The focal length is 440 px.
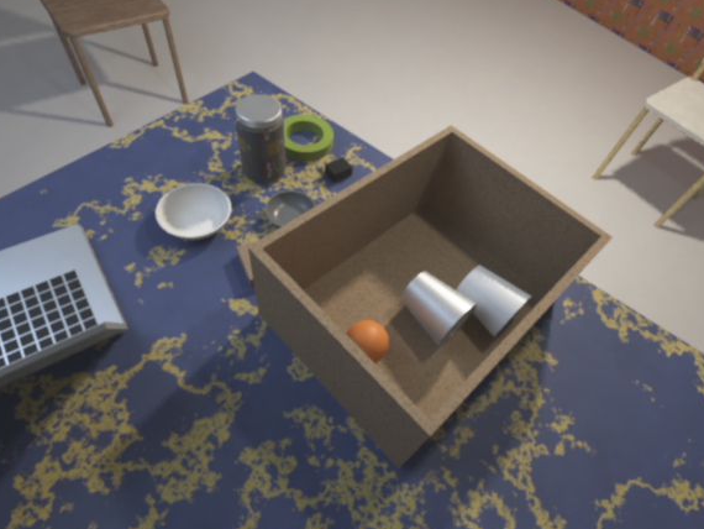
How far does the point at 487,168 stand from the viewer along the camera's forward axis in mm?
696

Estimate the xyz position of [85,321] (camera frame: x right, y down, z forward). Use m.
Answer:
(-0.378, 0.082, 0.628)

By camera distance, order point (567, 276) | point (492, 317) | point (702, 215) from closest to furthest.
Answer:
point (567, 276) → point (492, 317) → point (702, 215)

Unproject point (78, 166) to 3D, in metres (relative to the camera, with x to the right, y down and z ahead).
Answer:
(-0.499, -0.179, 0.813)

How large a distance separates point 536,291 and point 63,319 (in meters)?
0.74

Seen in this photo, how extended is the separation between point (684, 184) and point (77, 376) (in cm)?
284.5

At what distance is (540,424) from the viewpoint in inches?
24.36

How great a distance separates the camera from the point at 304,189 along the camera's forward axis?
83.6 centimetres

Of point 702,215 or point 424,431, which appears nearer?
point 424,431

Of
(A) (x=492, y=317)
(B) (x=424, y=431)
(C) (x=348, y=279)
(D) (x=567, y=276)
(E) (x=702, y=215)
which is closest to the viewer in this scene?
(B) (x=424, y=431)

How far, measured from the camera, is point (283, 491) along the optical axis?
21.26 inches

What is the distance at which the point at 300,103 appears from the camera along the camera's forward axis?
987mm

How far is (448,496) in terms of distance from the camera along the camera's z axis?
55.4 centimetres

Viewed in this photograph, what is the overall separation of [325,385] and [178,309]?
0.831ft

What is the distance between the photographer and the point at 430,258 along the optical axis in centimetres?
76.7

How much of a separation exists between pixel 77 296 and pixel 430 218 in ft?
1.94

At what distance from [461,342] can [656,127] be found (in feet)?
7.58

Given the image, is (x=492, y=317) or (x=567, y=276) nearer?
(x=567, y=276)

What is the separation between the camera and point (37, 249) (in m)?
0.69

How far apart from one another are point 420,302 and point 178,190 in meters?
0.46

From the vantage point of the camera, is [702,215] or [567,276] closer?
[567,276]

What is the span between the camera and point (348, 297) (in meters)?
0.71

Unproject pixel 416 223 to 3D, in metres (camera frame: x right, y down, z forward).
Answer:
(0.121, -0.077, 0.812)
